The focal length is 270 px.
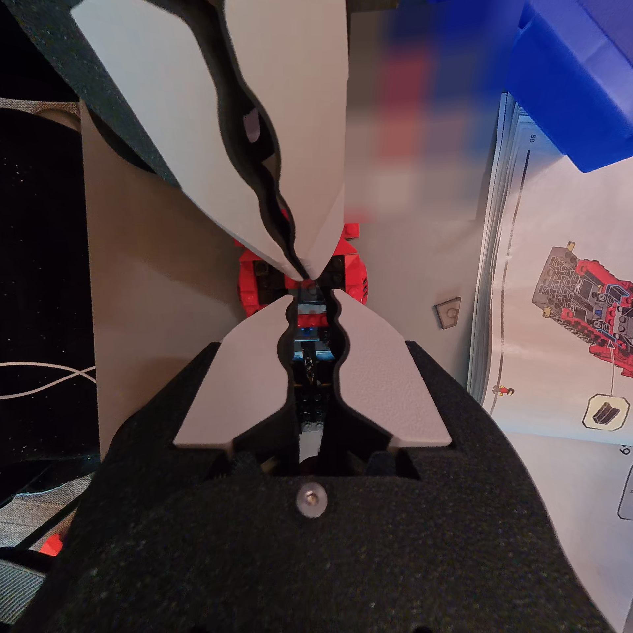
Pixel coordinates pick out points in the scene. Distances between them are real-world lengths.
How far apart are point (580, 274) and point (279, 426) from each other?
18.7 centimetres

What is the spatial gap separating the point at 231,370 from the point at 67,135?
33.8cm

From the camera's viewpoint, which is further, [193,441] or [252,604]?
[193,441]

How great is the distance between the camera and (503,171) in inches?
5.96

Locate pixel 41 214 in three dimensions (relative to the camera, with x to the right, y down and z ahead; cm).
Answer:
(-20.6, -7.7, 19.9)

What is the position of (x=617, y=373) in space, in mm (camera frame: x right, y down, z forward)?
(161, 30, 142)

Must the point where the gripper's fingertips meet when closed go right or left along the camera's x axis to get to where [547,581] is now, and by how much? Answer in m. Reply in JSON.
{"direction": "right", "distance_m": 0.039}

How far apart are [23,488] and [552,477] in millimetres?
442

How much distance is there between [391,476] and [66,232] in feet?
0.903

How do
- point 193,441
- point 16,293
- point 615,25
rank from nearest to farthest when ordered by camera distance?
point 193,441
point 615,25
point 16,293

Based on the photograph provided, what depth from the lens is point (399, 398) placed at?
0.074 meters

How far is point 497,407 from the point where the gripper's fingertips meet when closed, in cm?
12.0

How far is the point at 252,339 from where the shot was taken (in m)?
0.096

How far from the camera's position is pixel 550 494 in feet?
0.567

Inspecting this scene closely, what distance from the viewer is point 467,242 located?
159 millimetres

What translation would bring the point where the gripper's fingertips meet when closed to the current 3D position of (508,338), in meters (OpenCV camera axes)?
(0.109, 0.022, 0.004)

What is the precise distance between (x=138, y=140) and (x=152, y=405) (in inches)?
2.98

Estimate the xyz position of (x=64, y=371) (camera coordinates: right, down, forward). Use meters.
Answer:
(-0.198, 0.043, 0.208)

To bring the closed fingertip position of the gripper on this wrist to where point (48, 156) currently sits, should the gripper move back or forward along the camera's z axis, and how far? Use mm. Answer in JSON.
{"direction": "forward", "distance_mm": 82}

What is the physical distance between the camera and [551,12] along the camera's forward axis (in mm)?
95

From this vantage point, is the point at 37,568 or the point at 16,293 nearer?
the point at 16,293

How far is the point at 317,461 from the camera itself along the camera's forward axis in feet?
0.594

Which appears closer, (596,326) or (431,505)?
(431,505)

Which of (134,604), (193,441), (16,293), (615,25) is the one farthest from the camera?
(16,293)

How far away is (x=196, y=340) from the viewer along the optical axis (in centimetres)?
18.1

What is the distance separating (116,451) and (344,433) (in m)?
0.055

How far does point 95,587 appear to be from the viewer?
0.040m
